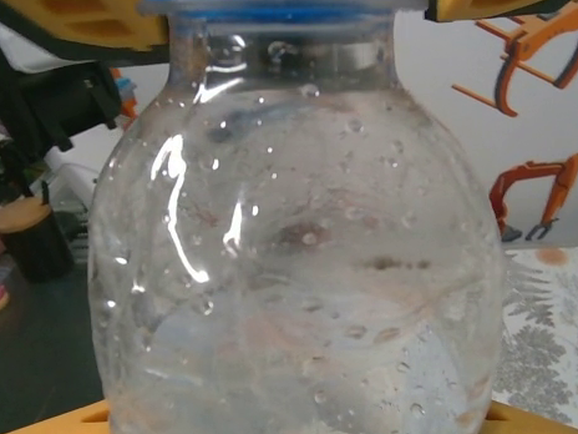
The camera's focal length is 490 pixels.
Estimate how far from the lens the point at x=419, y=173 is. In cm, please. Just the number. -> 6.7
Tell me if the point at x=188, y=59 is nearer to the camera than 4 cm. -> No.
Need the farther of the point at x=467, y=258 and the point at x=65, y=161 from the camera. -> point at x=65, y=161
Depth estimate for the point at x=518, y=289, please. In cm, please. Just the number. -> 65.0
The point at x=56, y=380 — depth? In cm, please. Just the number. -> 62.7
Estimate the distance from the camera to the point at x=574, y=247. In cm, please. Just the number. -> 70.0
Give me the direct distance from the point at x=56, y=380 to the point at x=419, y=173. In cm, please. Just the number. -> 68.0
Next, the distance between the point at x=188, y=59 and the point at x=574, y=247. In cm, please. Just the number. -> 76.7
